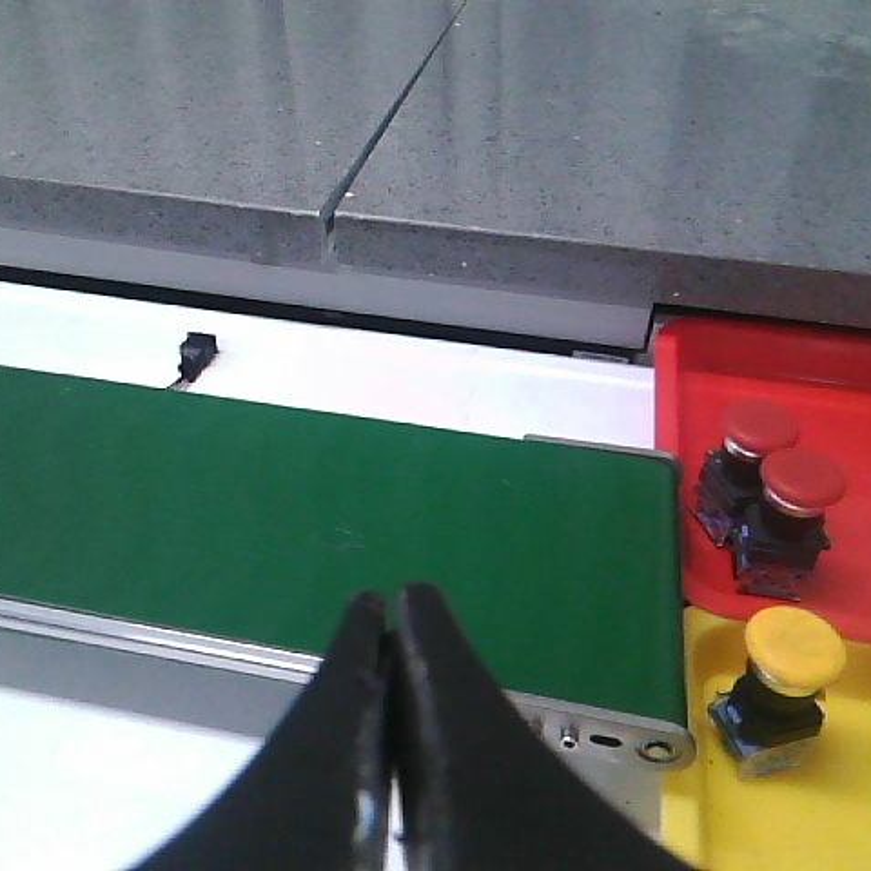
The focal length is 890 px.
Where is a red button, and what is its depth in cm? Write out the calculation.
Position in the image: (759, 425)
Endpoints: (724, 428), (797, 428)
Size in pixels = 797 − 724 = 73 px
Actual size ≈ 3.5 cm
Distance from the camera = focal length × actual size / size in pixels = 890 × 3.5 / 73 = 42.7 cm
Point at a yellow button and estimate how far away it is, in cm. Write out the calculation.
Position in the image: (795, 648)
Endpoints: (774, 606), (816, 691)
Size in pixels = √((816 − 774)² + (691 − 606)²) = 95 px
Actual size ≈ 3.6 cm
Distance from the camera = focal length × actual size / size in pixels = 890 × 3.6 / 95 = 33.7 cm
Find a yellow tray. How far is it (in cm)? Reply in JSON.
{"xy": [835, 812], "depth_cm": 38.1}
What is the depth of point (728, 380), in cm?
60.4
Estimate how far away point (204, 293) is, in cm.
68.3
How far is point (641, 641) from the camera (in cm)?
36.7
